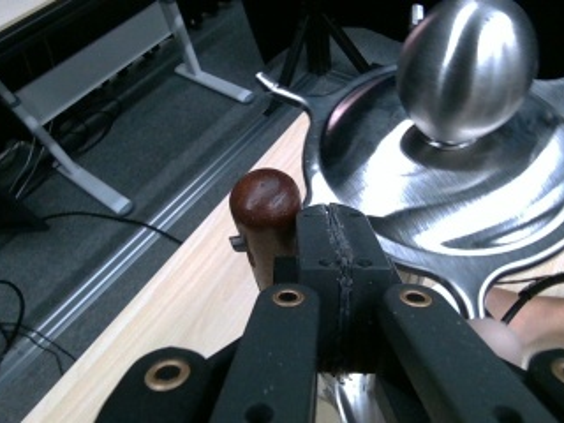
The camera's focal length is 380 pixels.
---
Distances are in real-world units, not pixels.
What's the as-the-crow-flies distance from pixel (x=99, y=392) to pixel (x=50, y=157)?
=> 1.60 meters
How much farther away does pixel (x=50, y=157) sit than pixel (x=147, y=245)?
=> 0.34 meters
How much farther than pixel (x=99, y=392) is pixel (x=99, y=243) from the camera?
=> 0.98 meters
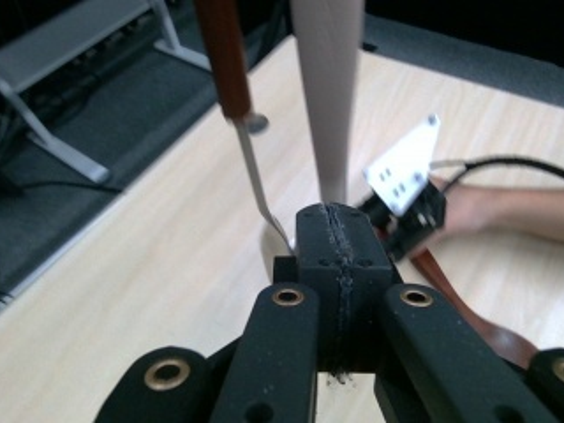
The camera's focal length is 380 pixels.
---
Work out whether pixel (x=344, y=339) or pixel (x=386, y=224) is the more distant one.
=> pixel (x=386, y=224)
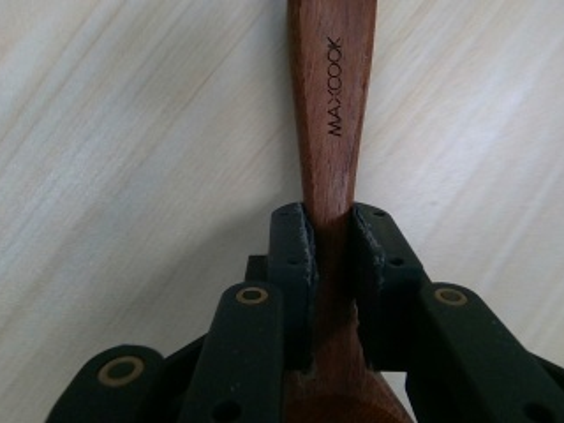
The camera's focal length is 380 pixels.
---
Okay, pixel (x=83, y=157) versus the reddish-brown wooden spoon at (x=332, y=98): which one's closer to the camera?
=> the reddish-brown wooden spoon at (x=332, y=98)
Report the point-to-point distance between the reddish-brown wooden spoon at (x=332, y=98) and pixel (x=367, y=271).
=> 0.04 meters
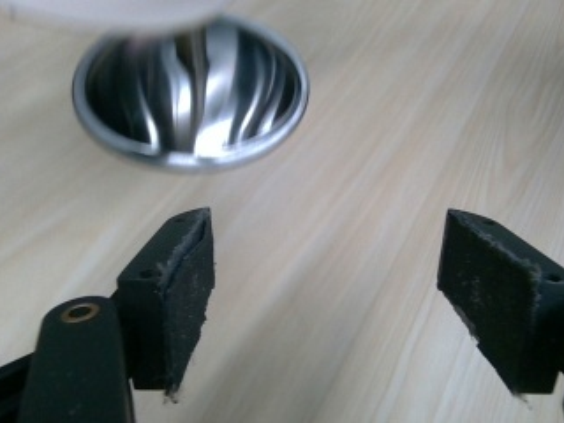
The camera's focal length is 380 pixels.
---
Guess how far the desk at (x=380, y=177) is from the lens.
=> 0.23 meters
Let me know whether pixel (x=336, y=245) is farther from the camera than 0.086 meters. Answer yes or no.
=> yes
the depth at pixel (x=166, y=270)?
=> 0.07 meters
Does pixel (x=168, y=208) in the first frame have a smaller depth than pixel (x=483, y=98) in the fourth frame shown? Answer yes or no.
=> no
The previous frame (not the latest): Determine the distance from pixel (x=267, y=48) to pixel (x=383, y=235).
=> 0.07 meters
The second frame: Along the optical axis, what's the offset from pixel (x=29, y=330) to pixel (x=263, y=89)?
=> 0.20 meters
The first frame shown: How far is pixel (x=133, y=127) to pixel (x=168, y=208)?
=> 0.55 meters
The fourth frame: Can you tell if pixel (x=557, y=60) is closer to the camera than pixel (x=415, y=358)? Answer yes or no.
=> no
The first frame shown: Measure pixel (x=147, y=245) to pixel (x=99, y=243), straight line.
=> 0.19 meters
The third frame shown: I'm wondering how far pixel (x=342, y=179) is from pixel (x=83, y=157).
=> 0.07 meters
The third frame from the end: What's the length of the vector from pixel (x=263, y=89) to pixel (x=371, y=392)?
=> 0.50 meters
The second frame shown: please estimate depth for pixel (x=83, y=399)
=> 0.41 meters
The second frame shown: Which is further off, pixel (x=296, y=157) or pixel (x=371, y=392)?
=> pixel (x=296, y=157)
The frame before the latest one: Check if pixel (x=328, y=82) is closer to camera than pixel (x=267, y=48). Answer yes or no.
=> yes
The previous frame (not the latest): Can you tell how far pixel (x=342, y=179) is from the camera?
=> 0.09 meters
